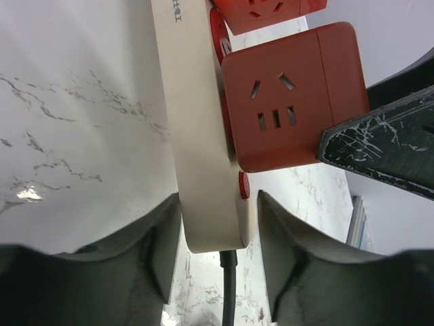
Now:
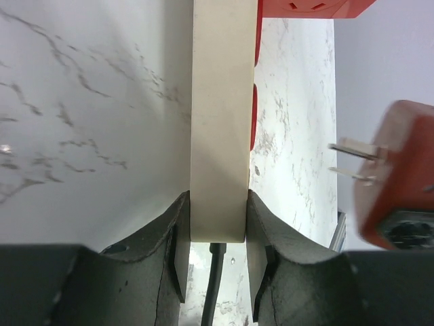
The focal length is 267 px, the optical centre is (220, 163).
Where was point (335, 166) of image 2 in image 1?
hidden
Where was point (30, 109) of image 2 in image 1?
[1, 142]
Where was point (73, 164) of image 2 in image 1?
[49, 183]
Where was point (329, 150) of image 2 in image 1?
hidden
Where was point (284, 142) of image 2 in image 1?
hidden
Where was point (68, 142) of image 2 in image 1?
[41, 165]
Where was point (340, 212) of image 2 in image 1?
[354, 196]
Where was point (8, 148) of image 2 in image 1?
out of view
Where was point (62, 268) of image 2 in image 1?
on the gripper
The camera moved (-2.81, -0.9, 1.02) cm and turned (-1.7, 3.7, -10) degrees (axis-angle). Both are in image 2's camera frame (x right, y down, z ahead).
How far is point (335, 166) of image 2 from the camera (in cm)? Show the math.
Match in image 1: hidden, so can't triangulate
Depth by eye ≈ 51.2 cm
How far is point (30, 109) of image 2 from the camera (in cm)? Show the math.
Match in image 1: (1, 142)
Lens distortion: small
Without the rotation = (1, 142) rotated by (1.7, -3.7, 10) degrees = (-22, 91)
Parallax in x = -22 − 30 = -52 px
Pixels from centre = -22 − 220 = -242 px
Depth = (focal length × move right − pixels from centre × move ahead) ÷ parallax = (267 × (-2.81) − (-242) × 1.02) ÷ (-52) = (-750.27 − (-246.84)) ÷ (-52) = -503.43 ÷ (-52) = 9.7 cm
